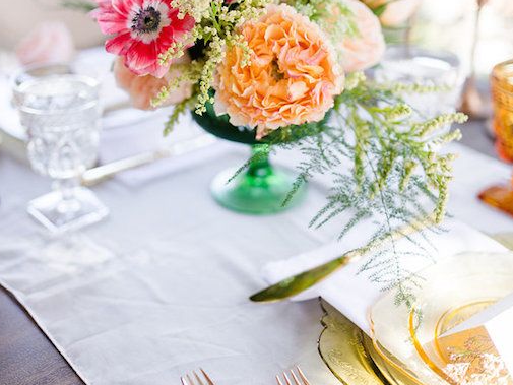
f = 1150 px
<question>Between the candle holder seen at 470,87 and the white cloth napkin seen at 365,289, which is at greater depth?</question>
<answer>the candle holder</answer>
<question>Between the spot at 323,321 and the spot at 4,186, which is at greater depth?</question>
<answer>the spot at 4,186</answer>
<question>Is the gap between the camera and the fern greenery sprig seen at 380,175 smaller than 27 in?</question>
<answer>nope</answer>
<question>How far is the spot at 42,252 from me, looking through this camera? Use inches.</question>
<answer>38.9 in</answer>
